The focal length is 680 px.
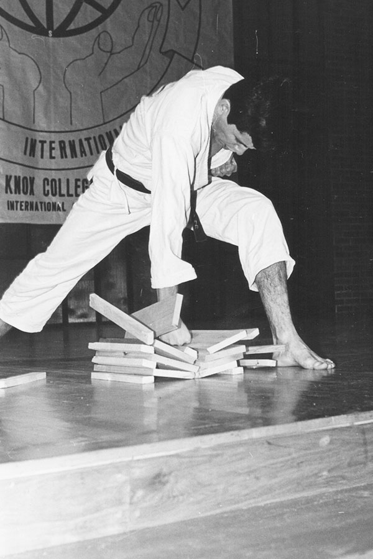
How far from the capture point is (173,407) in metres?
1.67

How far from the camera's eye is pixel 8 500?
1.13m

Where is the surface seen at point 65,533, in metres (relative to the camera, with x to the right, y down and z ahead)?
(-0.21, 0.44, 1.17)

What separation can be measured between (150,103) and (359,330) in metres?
2.61

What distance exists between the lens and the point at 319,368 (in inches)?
90.4

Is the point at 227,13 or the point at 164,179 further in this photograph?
the point at 227,13

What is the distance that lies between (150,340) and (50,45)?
346 centimetres

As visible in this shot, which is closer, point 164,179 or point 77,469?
point 77,469

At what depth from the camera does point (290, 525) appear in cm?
126

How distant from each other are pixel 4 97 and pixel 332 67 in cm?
335

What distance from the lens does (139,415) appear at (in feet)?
5.17

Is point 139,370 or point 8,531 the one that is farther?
point 139,370

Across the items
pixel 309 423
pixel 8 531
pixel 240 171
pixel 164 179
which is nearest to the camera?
pixel 8 531

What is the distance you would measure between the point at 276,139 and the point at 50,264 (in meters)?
1.00

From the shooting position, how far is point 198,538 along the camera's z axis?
47.2 inches

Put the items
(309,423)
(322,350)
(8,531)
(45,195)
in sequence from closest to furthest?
(8,531), (309,423), (322,350), (45,195)

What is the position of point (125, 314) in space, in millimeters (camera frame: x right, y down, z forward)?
(-203, 118, 2268)

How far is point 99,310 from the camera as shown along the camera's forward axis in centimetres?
244

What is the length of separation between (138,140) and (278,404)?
122 centimetres

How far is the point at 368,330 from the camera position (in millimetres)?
4508

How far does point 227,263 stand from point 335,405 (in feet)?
15.8

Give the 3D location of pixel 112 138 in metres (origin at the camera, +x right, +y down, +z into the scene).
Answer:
(-0.56, -1.07, 5.11)

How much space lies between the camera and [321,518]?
1298mm
